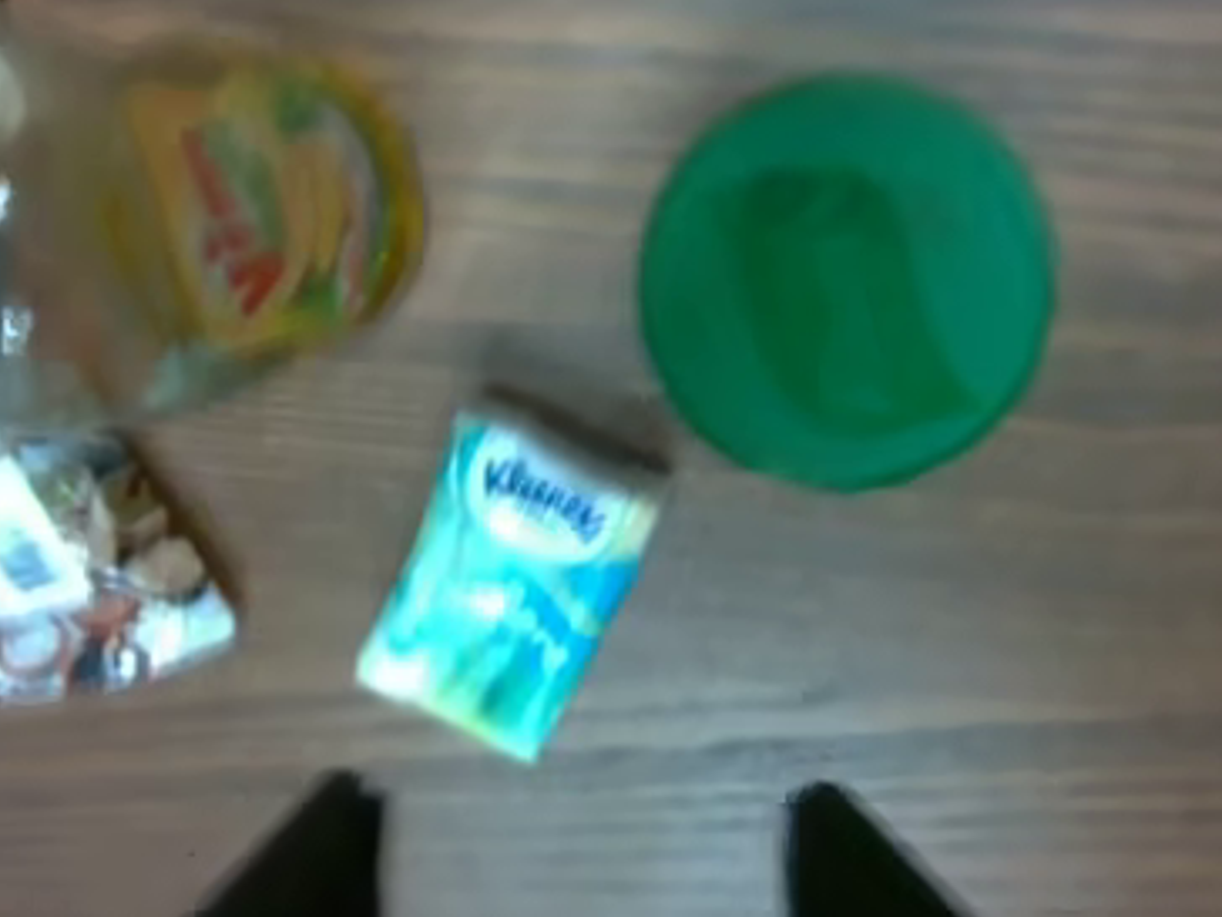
### The tissue pack — how long is it?
8.0 centimeters

### Jaw opening for the green lid?
6.2 centimeters

### For a 2.8 centimeters opening, is the tissue pack narrow enough? (Y/N)
N

### Find the real distance, not the image one, between the bottle seen at (55, 260) and the tissue pack seen at (515, 582).
13.9 centimeters

### Give me the depth of the bottle.
13.0 centimeters

### For this photo, is the green lid or the tissue pack closer to the camera?
the green lid

